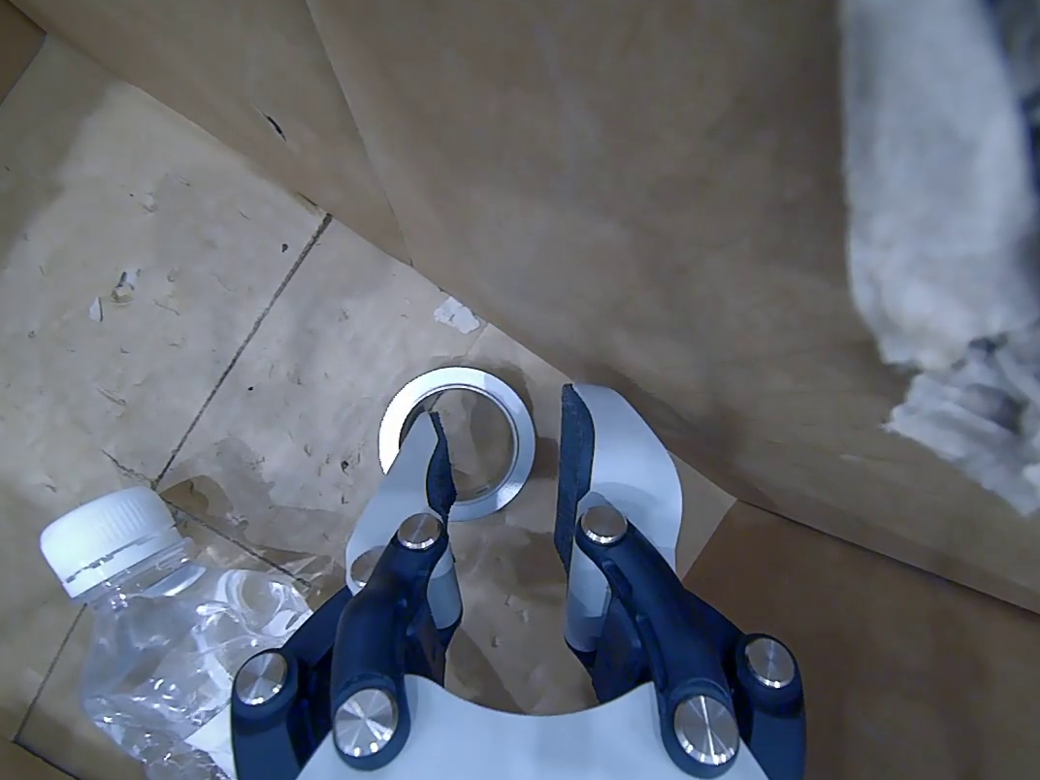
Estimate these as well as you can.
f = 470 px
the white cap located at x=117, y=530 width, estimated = 20 millimeters
